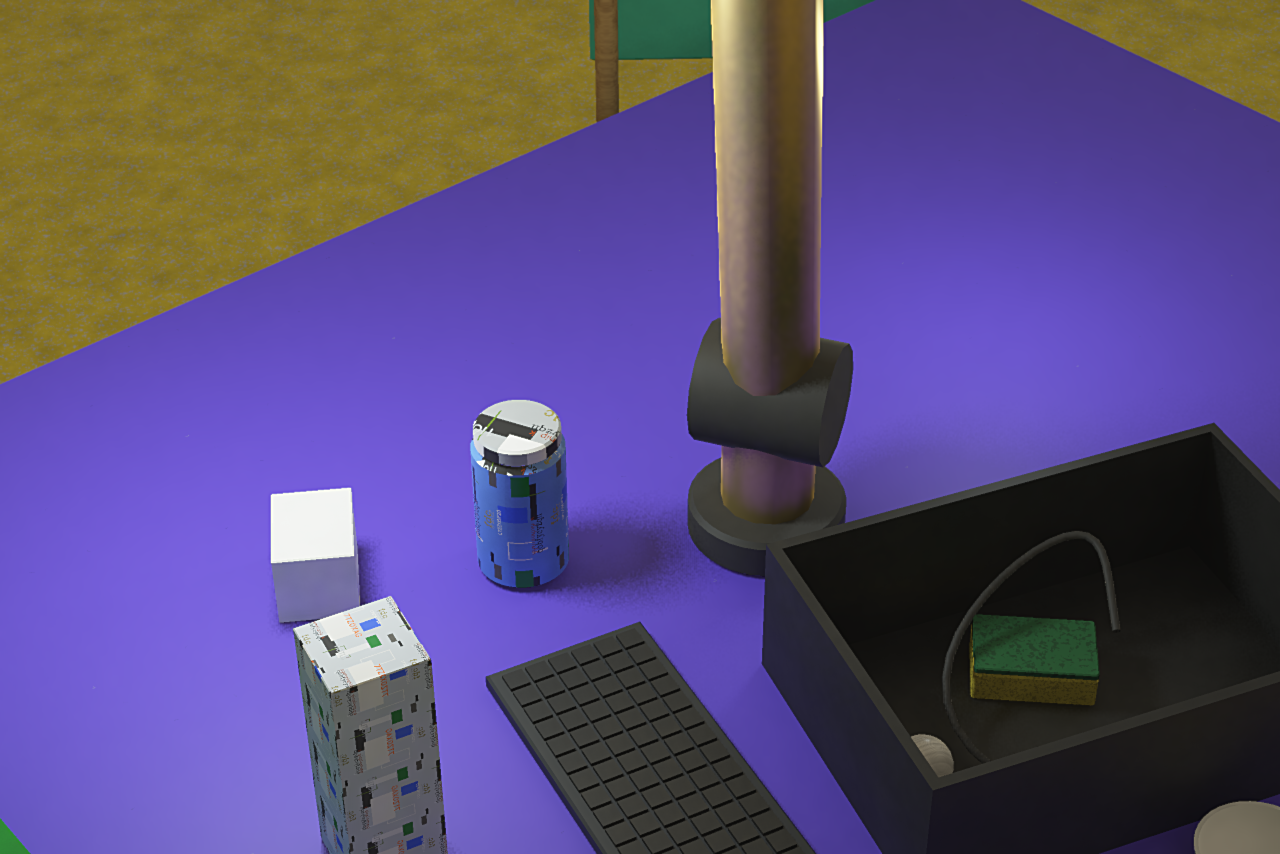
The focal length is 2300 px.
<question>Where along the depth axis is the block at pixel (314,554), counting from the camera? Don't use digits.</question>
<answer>one hundred seventy-five centimetres</answer>
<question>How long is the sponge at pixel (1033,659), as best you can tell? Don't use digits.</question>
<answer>nine centimetres</answer>
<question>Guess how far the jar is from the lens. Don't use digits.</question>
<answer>one hundred seventy-four centimetres</answer>
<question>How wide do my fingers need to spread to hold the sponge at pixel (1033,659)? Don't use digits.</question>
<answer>six centimetres</answer>
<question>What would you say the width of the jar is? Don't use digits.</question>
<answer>seven centimetres</answer>
